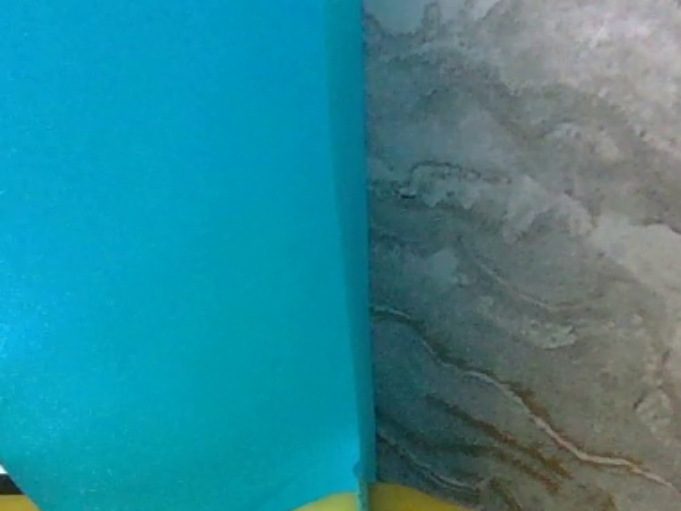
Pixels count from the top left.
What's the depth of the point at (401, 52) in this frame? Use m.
0.091 m

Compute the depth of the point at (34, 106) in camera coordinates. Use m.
0.091 m

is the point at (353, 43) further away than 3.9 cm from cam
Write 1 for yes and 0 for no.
1

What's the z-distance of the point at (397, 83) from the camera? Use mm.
92 mm

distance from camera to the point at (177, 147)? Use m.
0.091 m

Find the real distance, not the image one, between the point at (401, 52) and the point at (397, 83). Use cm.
0.4 cm

